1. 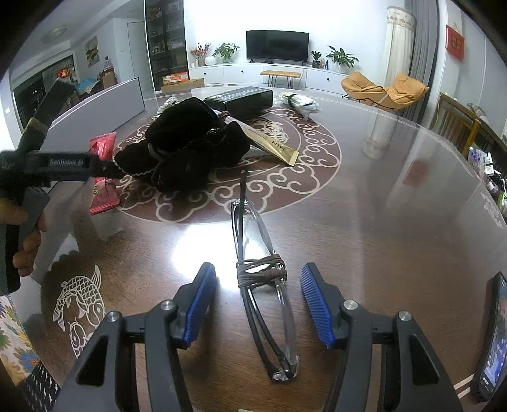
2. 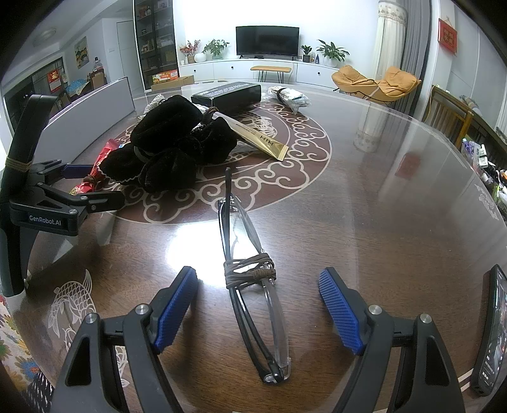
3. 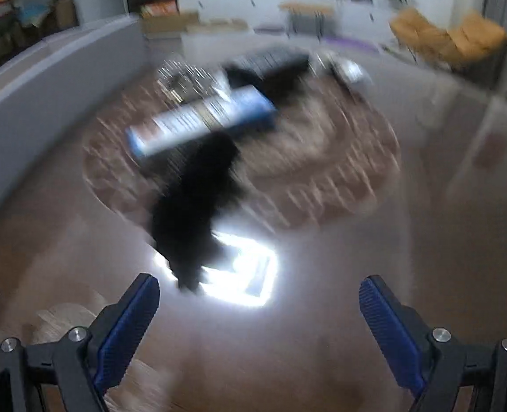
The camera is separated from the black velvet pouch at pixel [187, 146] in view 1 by 148 mm.
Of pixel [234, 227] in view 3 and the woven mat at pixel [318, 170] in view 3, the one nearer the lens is pixel [234, 227] in view 3.
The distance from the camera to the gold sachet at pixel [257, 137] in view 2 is 181 mm.
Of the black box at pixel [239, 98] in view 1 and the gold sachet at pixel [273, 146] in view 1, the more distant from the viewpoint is the black box.
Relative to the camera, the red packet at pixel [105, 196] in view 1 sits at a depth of 150 mm.
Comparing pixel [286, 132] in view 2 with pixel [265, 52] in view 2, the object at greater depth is pixel [265, 52] in view 2.
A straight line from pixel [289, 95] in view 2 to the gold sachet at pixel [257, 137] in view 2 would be 141 mm long.
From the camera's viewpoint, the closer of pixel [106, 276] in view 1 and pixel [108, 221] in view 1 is pixel [106, 276] in view 1.
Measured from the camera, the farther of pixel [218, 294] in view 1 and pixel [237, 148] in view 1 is pixel [237, 148] in view 1.
